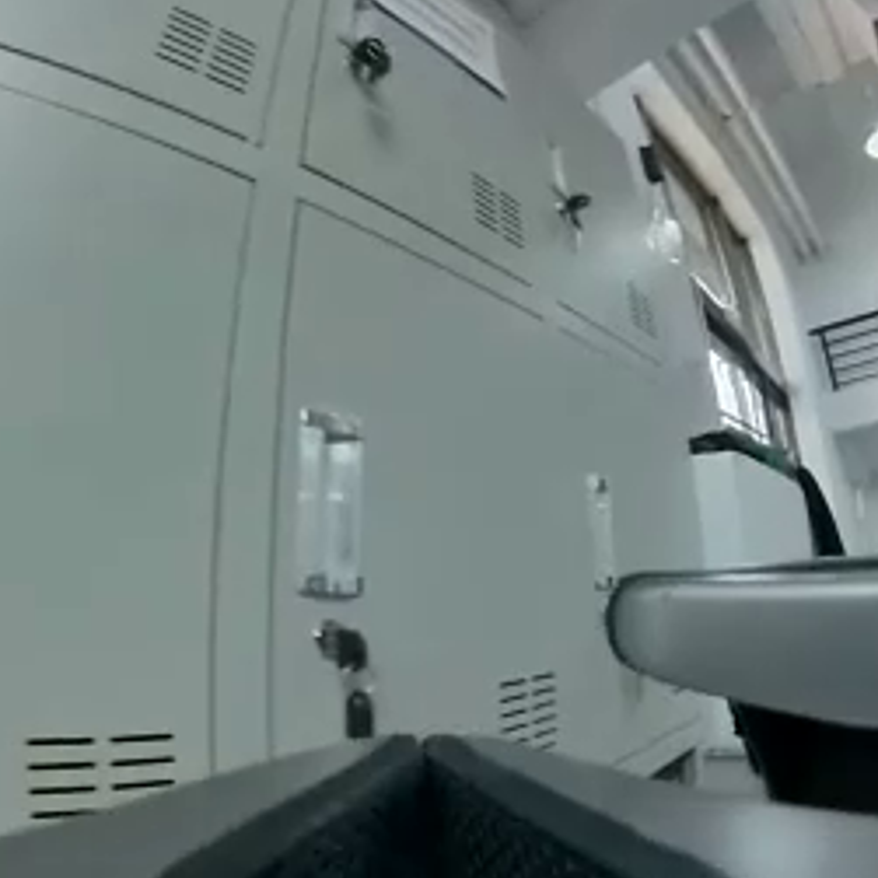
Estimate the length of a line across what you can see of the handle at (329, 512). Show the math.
Physical span ≈ 10.9 cm
Endpoints: (327, 600), (332, 411)
Span in the image = √((332 - 327)² + (600 - 411)²) = 189 px
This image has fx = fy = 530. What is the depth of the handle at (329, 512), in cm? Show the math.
Distance from the camera = focal length × physical span / span in the image = 530 × 10.9 / 189 = 30.6 cm
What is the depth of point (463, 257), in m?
0.423
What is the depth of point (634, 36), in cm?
125.3
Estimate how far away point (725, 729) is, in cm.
57.2
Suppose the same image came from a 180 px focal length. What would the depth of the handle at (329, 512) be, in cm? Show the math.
Distance from the camera = focal length × physical span / span in the image = 180 × 10.9 / 189 = 10.4 cm
